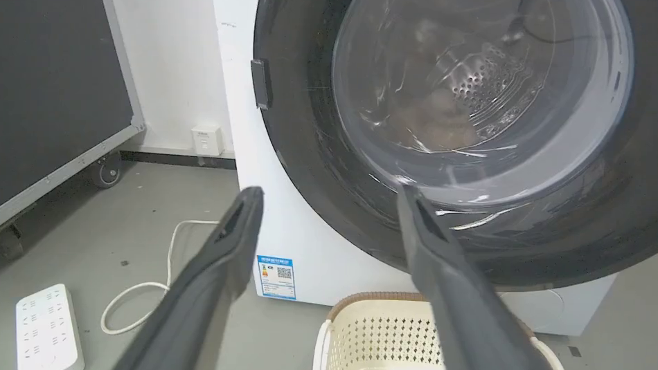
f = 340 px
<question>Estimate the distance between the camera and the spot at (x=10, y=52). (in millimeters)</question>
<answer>726 mm.</answer>
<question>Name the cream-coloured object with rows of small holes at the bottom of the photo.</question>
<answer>A laundry basket</answer>
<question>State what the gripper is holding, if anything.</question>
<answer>Nothing</answer>
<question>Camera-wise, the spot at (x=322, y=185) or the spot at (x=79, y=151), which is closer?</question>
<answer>The spot at (x=322, y=185).</answer>
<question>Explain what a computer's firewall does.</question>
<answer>A firewall monitors network traffic and blocks connections that its rules don't allow.</answer>
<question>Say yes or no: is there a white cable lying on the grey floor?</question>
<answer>Yes</answer>
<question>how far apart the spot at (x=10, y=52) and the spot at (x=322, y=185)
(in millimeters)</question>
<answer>804 mm.</answer>
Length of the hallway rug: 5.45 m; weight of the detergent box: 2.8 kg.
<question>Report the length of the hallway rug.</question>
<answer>The hallway rug is 5.45 m long.</answer>
